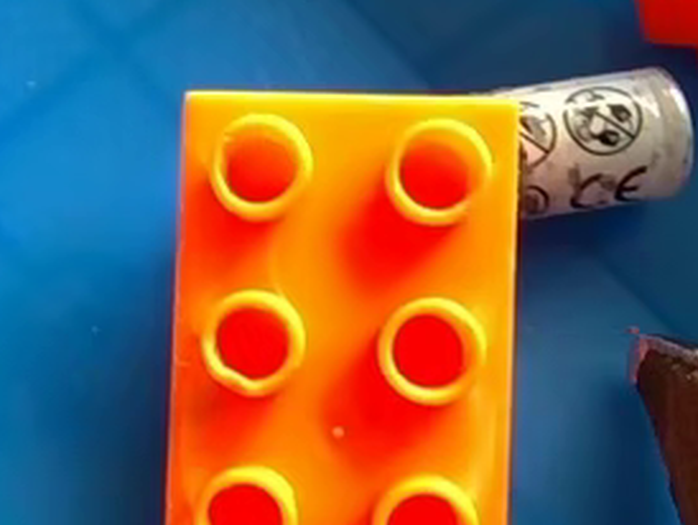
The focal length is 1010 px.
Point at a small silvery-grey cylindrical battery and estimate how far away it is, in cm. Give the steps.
Location: (607, 141)
Endpoints: (590, 77), (608, 205)
Size in the image = sqrt((608 - 590)^2 + (205 - 77)^2) = 129 px
Physical size ≈ 1.4 cm
Distance = focal length * physical size / size in the image = 1010 * 1.4 / 129 = 11.0 cm
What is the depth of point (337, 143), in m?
0.09
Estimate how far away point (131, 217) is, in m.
0.12
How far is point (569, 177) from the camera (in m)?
0.10
